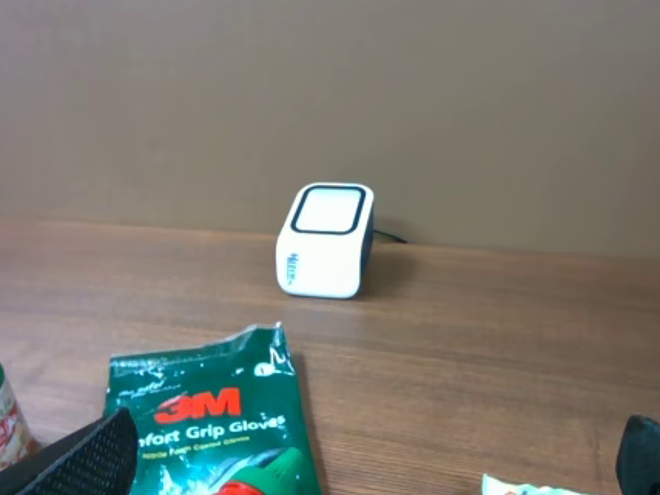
**which is deeper the spot at 76,104 or the spot at 651,208**
That's the spot at 76,104.

**I want the one farther from the camera, the spot at 281,486 or the spot at 449,292.**
The spot at 449,292.

**Distance of the spot at 215,414 relative to the spot at 281,486? [centimeters]**
approx 10.8 centimetres

**how far away is the spot at 74,57 from the camera in this shot
[centimeters]**
About 67.2 centimetres from the camera.

